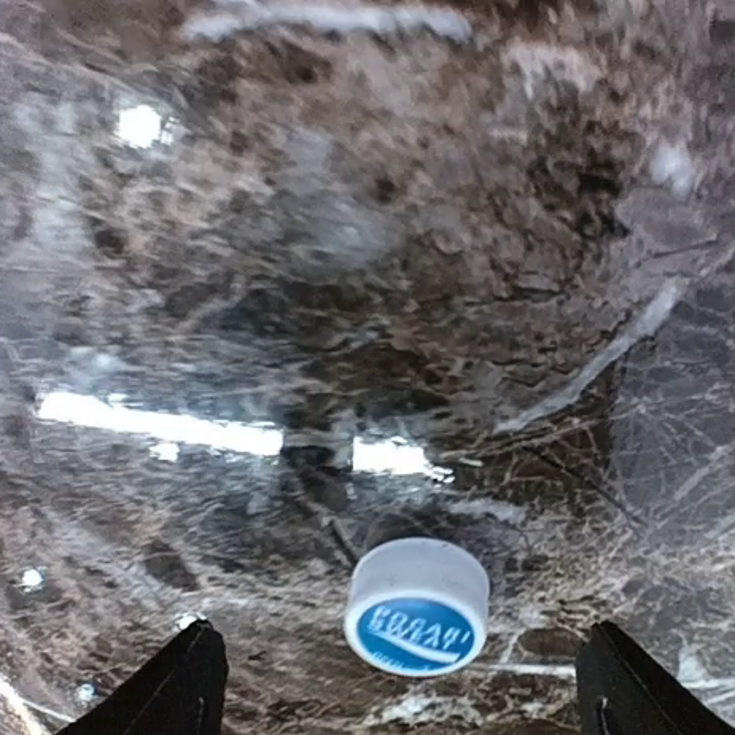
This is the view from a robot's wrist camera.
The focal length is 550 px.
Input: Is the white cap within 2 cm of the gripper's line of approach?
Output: Yes.
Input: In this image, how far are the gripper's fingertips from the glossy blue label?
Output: 0.9 cm.
